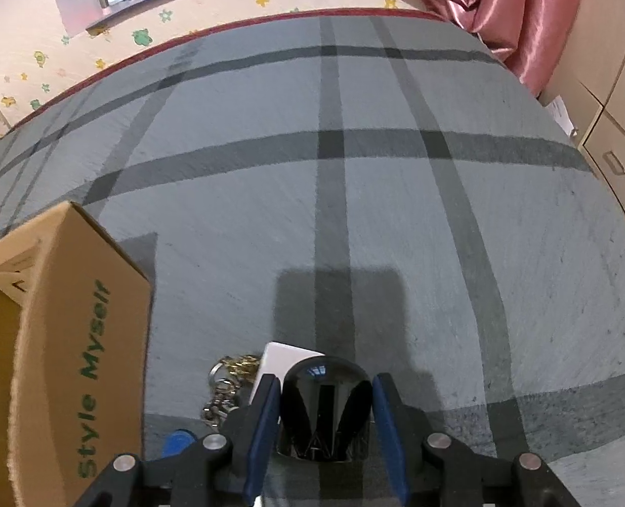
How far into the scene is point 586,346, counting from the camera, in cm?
17.0 cm.
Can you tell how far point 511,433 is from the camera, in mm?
150 mm.
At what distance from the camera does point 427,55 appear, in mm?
467 mm.
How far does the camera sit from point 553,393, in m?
0.158 m.
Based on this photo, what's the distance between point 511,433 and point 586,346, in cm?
10.4 cm.
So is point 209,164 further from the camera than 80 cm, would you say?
No.
